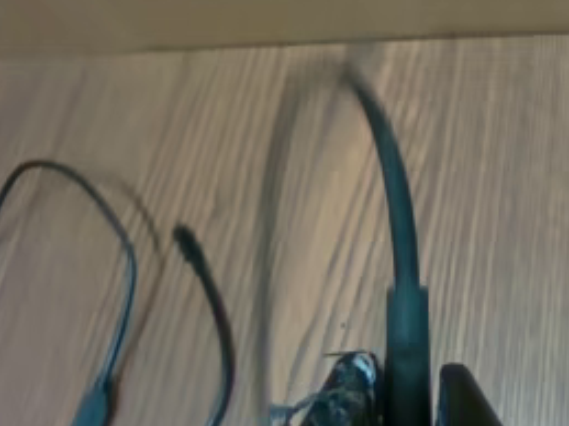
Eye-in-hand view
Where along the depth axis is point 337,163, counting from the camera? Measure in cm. about 41.6 centimeters
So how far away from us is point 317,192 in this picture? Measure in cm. about 41.5 centimeters
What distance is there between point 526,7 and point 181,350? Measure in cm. about 26.8 centimeters
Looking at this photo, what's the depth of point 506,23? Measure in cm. about 38.5 centimeters
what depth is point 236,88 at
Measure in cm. about 47.1 centimeters
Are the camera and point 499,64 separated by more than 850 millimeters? no
